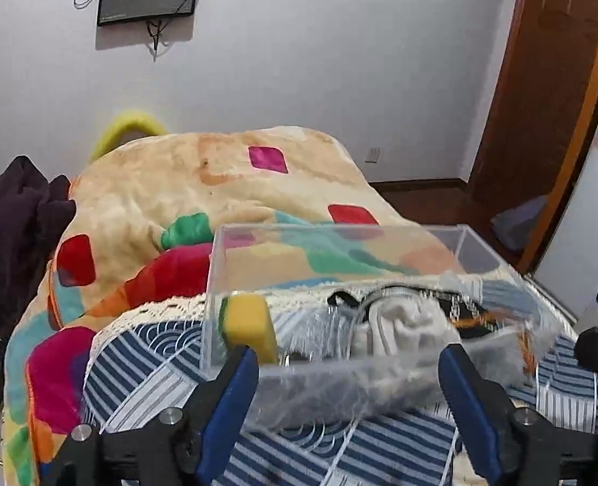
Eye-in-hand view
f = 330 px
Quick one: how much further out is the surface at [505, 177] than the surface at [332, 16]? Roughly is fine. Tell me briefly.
0.6 m.
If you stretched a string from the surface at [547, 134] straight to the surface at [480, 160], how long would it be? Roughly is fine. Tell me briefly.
~0.6 m
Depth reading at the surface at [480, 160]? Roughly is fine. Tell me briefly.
Approximately 2.1 m.
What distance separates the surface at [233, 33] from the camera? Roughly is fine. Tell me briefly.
Around 1.2 m.
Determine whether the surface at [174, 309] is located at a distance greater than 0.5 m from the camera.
no
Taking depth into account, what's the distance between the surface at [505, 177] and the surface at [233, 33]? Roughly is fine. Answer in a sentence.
The distance is about 1.9 m.
